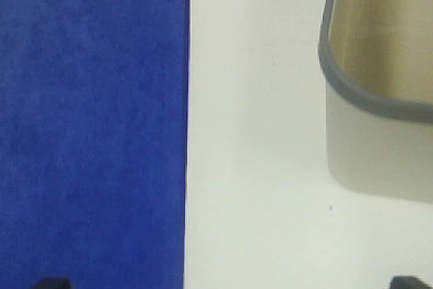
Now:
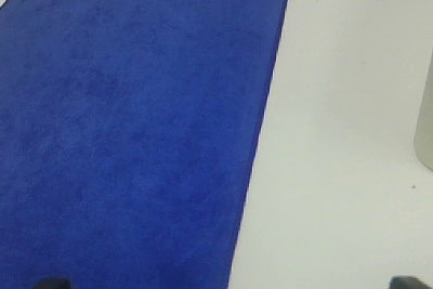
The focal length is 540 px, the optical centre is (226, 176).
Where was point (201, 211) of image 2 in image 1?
[147, 270]
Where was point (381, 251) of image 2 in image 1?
[305, 282]
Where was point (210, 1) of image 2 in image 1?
[110, 3]
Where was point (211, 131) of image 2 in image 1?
[140, 177]
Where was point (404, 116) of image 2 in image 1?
[316, 126]
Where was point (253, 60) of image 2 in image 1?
[166, 78]
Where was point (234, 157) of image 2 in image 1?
[166, 204]
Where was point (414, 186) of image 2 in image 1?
[329, 207]
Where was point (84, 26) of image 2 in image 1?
out of view
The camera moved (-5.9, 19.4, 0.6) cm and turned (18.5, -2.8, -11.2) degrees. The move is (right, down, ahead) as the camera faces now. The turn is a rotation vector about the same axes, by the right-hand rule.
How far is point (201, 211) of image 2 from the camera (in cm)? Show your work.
In image 1: (147, 270)
Lens distortion: small
With the camera's turn undone = (147, 270) rotated by (-18.5, 2.8, 11.2) degrees = (130, 447)
Parallax in y = 447 - 211 = 236 px
Pixels from centre = 447 - 176 = 271 px
Depth = (focal length * move down - pixels from centre * move ahead) / parallax = (540 * 19.4 - 271 * 0.6) / 236 = (10476 - 162.6) / 236 = 10313.4 / 236 = 43.7 cm
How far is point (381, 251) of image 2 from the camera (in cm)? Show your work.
In image 1: (305, 282)
Lens distortion: small
With the camera's turn undone = (305, 282) rotated by (-18.5, 2.8, 11.2) degrees = (301, 503)
Parallax in y = 503 - 251 = 252 px
Pixels from centre = 503 - 176 = 327 px
Depth = (focal length * move down - pixels from centre * move ahead) / parallax = (540 * 19.4 - 327 * 0.6) / 252 = (10476 - 196.2) / 252 = 10279.8 / 252 = 40.8 cm
